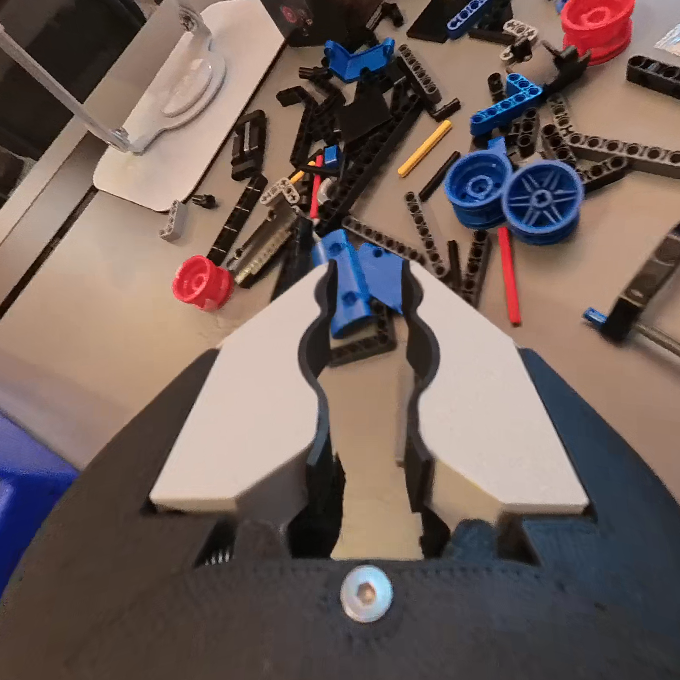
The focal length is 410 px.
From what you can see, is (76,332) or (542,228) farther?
(76,332)

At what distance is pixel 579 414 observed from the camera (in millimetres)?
75

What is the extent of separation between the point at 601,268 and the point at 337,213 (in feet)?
0.430

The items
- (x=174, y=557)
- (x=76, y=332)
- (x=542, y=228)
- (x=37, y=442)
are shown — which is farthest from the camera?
(x=76, y=332)

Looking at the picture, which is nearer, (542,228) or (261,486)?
(261,486)

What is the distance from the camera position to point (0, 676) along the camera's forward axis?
5.2cm

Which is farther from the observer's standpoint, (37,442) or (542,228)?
(37,442)

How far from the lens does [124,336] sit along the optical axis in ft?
1.002

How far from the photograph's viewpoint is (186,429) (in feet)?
0.258

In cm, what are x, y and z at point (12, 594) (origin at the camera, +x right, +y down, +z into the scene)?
(-4.2, 3.2, 5.9)

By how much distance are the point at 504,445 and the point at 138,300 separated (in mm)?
301

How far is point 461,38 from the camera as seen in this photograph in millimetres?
233

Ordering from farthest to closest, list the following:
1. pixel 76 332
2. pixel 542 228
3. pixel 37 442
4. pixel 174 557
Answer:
1. pixel 76 332
2. pixel 37 442
3. pixel 542 228
4. pixel 174 557

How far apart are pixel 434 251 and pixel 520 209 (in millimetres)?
43

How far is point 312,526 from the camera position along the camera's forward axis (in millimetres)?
186

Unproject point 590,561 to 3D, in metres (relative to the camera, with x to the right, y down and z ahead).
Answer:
(0.035, 0.030, 0.056)

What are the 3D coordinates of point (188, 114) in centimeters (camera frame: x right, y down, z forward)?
(-12.8, -19.5, 34.8)

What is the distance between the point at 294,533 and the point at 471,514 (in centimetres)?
13.8

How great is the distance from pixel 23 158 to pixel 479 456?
354.3cm

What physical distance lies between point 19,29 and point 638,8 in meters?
1.401

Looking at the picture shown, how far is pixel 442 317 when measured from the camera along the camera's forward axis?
102mm

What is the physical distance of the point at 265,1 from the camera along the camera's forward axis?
28.7 cm

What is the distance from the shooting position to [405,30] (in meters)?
0.260
